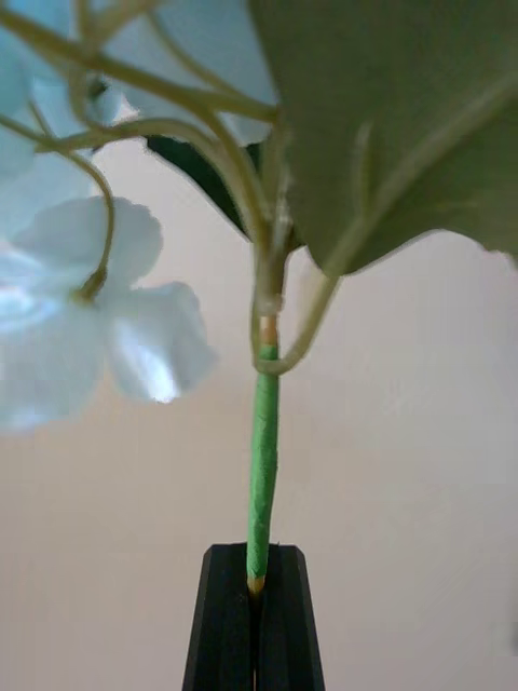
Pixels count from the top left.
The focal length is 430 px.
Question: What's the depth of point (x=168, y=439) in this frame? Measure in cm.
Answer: 26.2

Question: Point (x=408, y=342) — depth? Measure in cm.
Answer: 25.9

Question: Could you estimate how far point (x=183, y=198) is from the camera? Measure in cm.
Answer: 24.0

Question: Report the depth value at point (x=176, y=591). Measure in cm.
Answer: 27.9

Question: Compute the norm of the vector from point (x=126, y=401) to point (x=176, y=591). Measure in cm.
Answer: 13.4

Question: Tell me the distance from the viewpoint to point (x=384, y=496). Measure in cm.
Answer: 27.4

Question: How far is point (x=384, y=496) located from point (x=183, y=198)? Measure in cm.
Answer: 22.3

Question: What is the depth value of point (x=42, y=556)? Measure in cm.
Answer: 27.1

